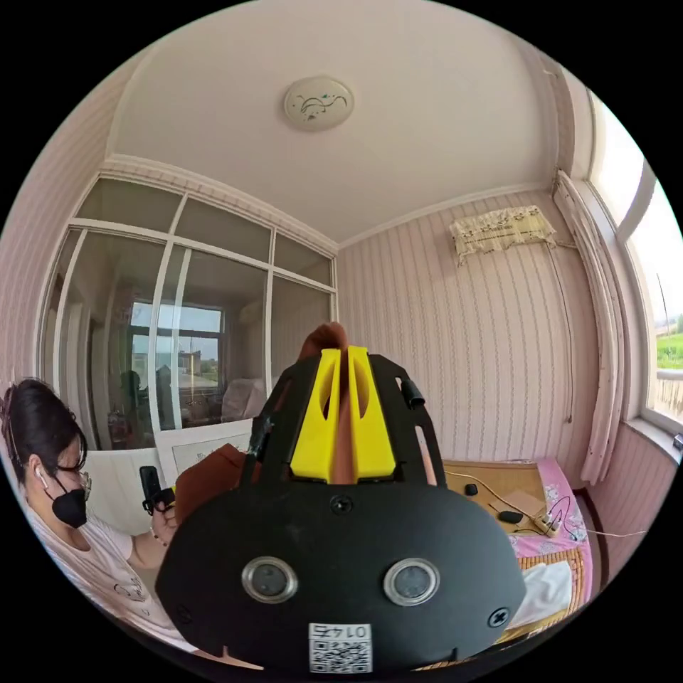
The spot at pixel (356, 279) has a depth from the camera of 7.6 feet.
Looking at the spot at pixel (281, 489) and the spot at pixel (194, 326), the one further back is the spot at pixel (194, 326).
The range from the camera to the spot at pixel (171, 285) is 3.6 feet.
The spot at pixel (314, 242) is at a depth of 7.2 feet.
Between the spot at pixel (314, 243) and the spot at pixel (223, 314), the nearer to the camera turns out to be the spot at pixel (223, 314).
The distance of the spot at pixel (314, 242) from the spot at pixel (223, 314) is about 4.6 feet.
